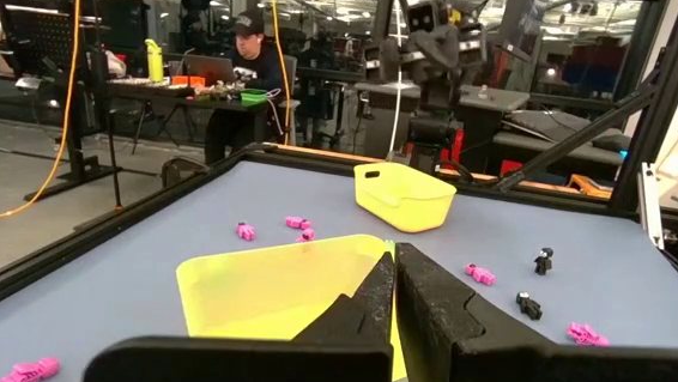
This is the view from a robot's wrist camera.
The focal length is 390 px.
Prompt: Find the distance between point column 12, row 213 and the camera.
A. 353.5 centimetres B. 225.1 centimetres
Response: B.

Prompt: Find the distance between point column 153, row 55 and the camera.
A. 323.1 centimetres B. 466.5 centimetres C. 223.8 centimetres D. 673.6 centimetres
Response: C.

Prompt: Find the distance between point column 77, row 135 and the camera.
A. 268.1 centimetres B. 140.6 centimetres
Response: A.

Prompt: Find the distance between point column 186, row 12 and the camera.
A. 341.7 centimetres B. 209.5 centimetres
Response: A.

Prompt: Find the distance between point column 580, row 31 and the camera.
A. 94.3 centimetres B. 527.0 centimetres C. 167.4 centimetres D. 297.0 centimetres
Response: D.

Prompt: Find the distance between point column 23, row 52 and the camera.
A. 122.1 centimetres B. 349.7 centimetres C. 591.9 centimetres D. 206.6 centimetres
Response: D.

